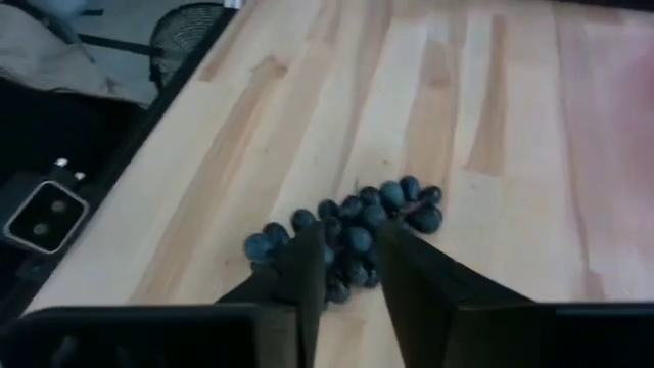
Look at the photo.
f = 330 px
How far does the hand need to go straight ahead to be even with the grapes located at (x=347, y=245) in cm?
8.9
In the wrist-mounted camera's frame, is an up or a down shift needed to point at the grapes located at (x=347, y=245)?
down
